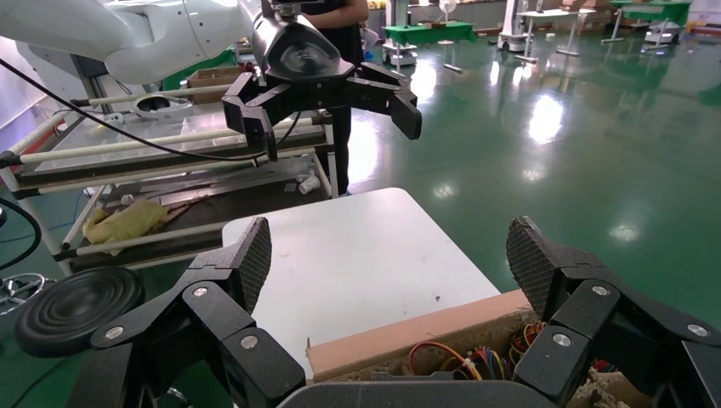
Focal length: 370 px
1. Is point (347, 83) located more distant from the camera compared to point (208, 120)? True or false?
false
2. Point (502, 337) vs point (117, 286): is the first one nearer the camera? True or false?
true
3. what is distance of point (353, 234) to the camera
No need to be exact.
approx. 39 in
